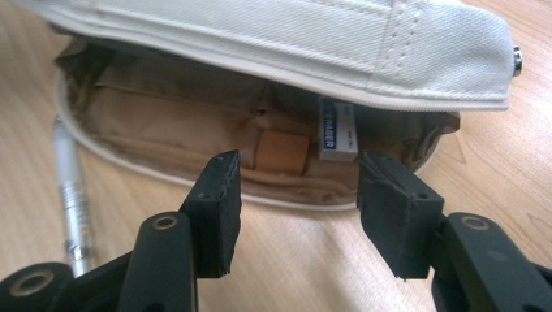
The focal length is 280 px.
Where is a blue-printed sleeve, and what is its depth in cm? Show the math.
Position in the image: (337, 130)
Edge pixels: (319, 128), (356, 128)
Span in pixels = 356 - 319 = 37 px
Actual span ≈ 2.0 cm
Depth = focal length × actual span / span in pixels = 280 × 2.0 / 37 = 15.1 cm
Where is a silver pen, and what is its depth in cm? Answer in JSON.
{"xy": [68, 189], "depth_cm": 16.1}
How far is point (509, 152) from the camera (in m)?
0.161
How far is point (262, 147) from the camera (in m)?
0.163
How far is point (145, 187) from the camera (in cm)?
16.0
